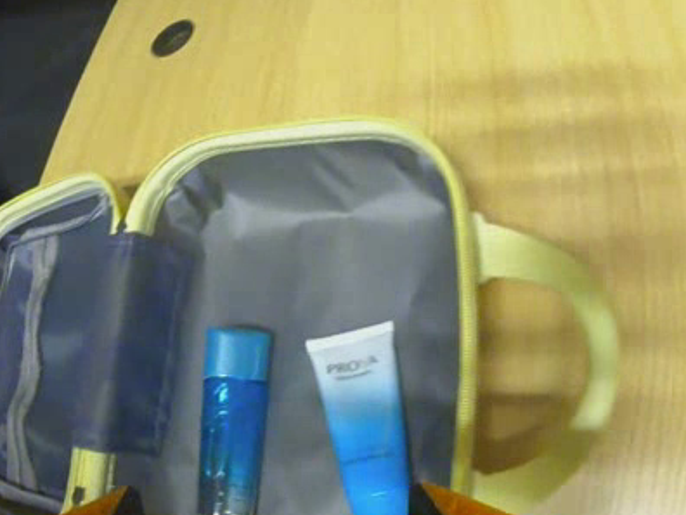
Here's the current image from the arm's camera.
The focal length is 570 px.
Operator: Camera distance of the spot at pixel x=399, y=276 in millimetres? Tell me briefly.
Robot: 324mm.
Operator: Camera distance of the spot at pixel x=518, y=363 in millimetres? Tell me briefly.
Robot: 300mm.
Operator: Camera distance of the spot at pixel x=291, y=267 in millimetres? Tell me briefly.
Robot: 359mm.
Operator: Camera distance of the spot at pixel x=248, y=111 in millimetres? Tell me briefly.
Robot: 459mm.
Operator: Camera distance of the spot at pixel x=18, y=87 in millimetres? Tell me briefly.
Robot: 681mm.
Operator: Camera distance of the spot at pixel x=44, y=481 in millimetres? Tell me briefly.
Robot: 341mm.
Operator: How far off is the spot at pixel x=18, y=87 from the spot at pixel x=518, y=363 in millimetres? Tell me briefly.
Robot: Roughly 767mm in a straight line.
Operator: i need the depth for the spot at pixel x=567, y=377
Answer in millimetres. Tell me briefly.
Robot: I'd estimate 287mm.
